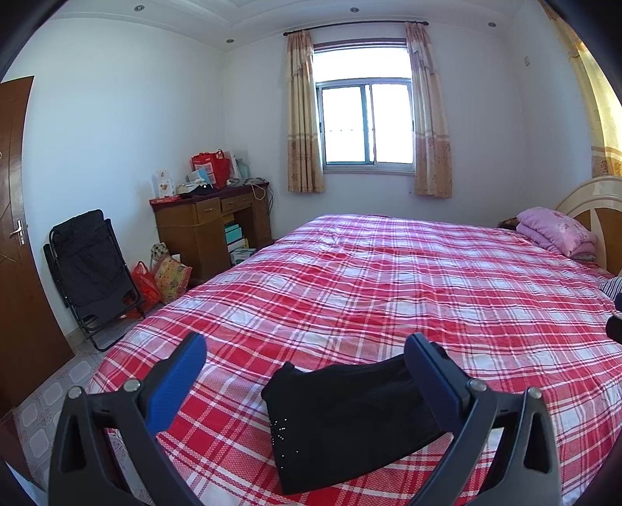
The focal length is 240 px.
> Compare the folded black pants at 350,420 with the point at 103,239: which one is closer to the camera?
folded black pants at 350,420
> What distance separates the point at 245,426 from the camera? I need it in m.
0.238
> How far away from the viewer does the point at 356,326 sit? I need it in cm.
43.4
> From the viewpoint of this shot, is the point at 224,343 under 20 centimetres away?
no
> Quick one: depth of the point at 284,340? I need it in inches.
15.5
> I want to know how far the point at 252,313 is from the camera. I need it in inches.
18.4
